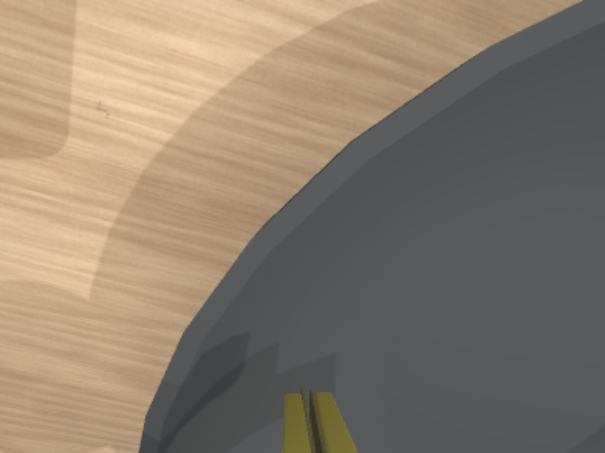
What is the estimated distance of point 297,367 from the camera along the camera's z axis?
115 millimetres

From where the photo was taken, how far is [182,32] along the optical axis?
0.303 ft

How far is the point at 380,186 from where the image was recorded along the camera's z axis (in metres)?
0.087

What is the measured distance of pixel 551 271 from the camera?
12.0cm

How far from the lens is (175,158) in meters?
0.102

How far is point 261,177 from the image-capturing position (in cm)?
10.6

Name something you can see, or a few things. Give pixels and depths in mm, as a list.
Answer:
- bowl [502,333]: 126 mm
